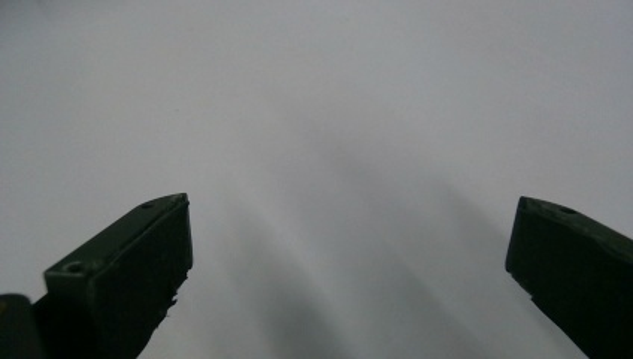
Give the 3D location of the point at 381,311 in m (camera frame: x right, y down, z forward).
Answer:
(0.025, 0.049, 0.121)

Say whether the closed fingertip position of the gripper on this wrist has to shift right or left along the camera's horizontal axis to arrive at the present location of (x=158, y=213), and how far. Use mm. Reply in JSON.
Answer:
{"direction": "left", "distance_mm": 46}

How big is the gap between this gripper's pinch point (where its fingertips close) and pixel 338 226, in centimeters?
3.0

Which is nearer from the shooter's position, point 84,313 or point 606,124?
point 84,313

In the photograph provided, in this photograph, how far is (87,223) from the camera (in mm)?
145

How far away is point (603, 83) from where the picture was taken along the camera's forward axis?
6.96 inches

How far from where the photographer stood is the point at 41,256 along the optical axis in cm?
13.7

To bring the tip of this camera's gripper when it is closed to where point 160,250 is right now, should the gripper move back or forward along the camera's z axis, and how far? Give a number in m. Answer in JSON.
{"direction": "back", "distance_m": 0.038}

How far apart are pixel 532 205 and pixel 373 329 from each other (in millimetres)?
69

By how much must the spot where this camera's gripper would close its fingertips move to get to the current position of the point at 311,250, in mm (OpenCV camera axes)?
(-11, 21, 22)

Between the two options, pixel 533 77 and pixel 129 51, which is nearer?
pixel 533 77

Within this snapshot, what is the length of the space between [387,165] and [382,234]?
0.035m

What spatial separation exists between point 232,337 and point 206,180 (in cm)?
7.1

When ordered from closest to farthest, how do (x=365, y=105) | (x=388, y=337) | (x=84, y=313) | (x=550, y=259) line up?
1. (x=84, y=313)
2. (x=550, y=259)
3. (x=388, y=337)
4. (x=365, y=105)

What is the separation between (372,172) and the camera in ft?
0.501

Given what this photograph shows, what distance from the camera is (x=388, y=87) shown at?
0.181m

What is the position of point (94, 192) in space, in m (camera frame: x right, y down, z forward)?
(-0.105, 0.006, 0.153)

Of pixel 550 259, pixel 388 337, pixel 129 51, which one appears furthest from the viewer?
pixel 129 51

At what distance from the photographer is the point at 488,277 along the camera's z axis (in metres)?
0.126

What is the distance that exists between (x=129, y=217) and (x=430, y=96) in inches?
6.17

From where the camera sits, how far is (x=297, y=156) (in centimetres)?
15.9

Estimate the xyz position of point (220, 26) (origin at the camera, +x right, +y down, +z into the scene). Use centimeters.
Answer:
(-6.4, -10.4, 21.7)

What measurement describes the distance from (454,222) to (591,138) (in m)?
0.088

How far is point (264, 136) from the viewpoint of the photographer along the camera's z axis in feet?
0.546

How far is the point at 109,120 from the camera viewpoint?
176mm

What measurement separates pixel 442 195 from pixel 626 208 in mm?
77

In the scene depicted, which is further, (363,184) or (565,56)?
(565,56)
